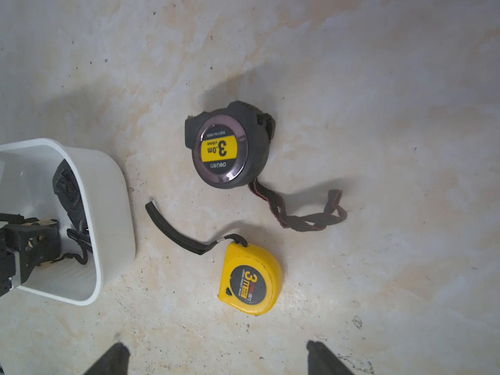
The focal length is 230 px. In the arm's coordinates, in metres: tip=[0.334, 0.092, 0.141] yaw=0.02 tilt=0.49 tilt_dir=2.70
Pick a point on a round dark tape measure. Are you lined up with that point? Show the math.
Round dark tape measure: pixel (229, 135)
Going straight down, the gripper lands at: (283, 240)
Error right in the picture ≈ -0.037 m
Error up in the picture ≈ 0.084 m
Picture right, in the arm's axes = (cos(yaw), sin(yaw)) = (cos(0.02), sin(0.02)) = (1.000, 0.020)
Picture up, in the arm's axes = (-sin(yaw), cos(yaw)) = (-0.020, 1.000)
Move = error right × picture right + error up × picture up = -0.037 × (1.000, 0.020) + 0.084 × (-0.020, 1.000) = (-0.039, 0.083) m
New position = tip + move = (0.334, 0.092) + (-0.039, 0.083) = (0.295, 0.175) m
Distance to move = √((-0.039)² + 0.083²) = 0.092 m
Lined up (within 0.02 m)? 0.092 ≥ 0.02, so no
